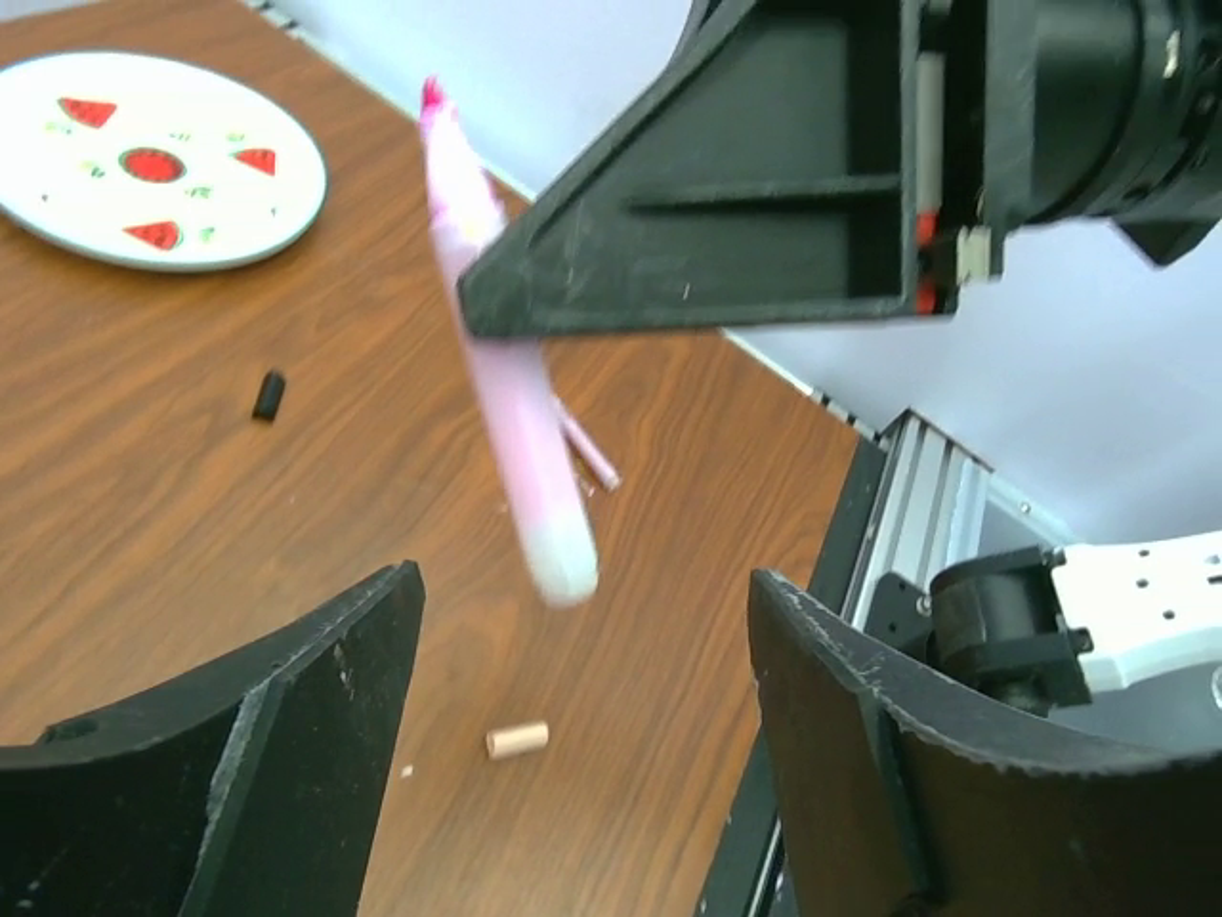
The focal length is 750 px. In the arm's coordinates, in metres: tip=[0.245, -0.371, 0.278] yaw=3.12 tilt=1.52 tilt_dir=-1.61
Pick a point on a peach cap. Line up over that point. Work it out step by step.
Peach cap: at (518, 738)
Where the gripper would land: (581, 588)
Offset right in the picture ≈ 0.052 m (as if seen from straight overhead; perspective puts the point's pixel left of the landing spot)
Offset up in the picture ≈ 0.055 m (as if seen from straight overhead; perspective puts the point's pixel below the landing spot)
Picture right, in the arm's axes = (cos(yaw), sin(yaw)) = (cos(3.12), sin(3.12)) = (-1.000, 0.022)
Picture up, in the arm's axes = (-sin(yaw), cos(yaw)) = (-0.022, -1.000)
Move = offset right × picture right + offset up × picture up = 0.052 × (-1.000, 0.022) + 0.055 × (-0.022, -1.000) = (-0.053, -0.054) m
Target = tip + move = (0.245, -0.371) + (-0.053, -0.054) = (0.192, -0.425) m
Distance to move = √((-0.053)² + (-0.054)²) = 0.076 m
Already lined up (within 0.02 m)? 0.076 ≥ 0.02, so no
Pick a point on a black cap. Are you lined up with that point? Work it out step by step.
Black cap: at (270, 396)
Where the gripper would land: (581, 588)
Offset right in the picture ≈ -0.117 m
Offset up in the picture ≈ 0.231 m
Picture right, in the arm's axes = (cos(yaw), sin(yaw)) = (cos(3.12), sin(3.12)) = (-1.000, 0.022)
Picture up, in the arm's axes = (-sin(yaw), cos(yaw)) = (-0.022, -1.000)
Move = offset right × picture right + offset up × picture up = -0.117 × (-1.000, 0.022) + 0.231 × (-0.022, -1.000) = (0.112, -0.234) m
Target = tip + move = (0.245, -0.371) + (0.112, -0.234) = (0.357, -0.605) m
Distance to move = √(0.112² + (-0.234)²) = 0.259 m
Lined up (within 0.02 m)? 0.259 ≥ 0.02, so no
